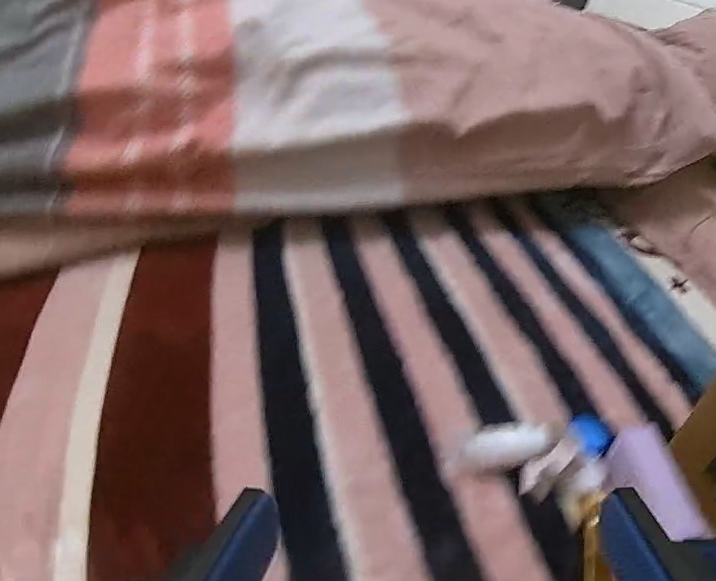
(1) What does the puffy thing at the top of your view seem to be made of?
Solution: It seems to be made of soft fabric.
(2) Where along the depth axis is the point located at (590, 438), counting from the camera? Tell me briefly.
Solution: Roughly 285 millimetres from the viewpoint.
(3) How far back from the lens is the folded striped duvet located at (199, 89)? Tell me briefly.
Solution: Maybe 423 millimetres.
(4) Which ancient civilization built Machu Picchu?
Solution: Machu Picchu was built by the Inca.
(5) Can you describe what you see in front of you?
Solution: I see a bed-like soft surface covered with a striped cloth, with a puffy piece of bedding lying across the far side. Near my right finger is a blurry cluster of small items, including something white, something bright blue and a lilac block-shaped object. Part of a brownish object shows at the right edge.
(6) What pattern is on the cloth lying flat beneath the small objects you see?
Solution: Stripes
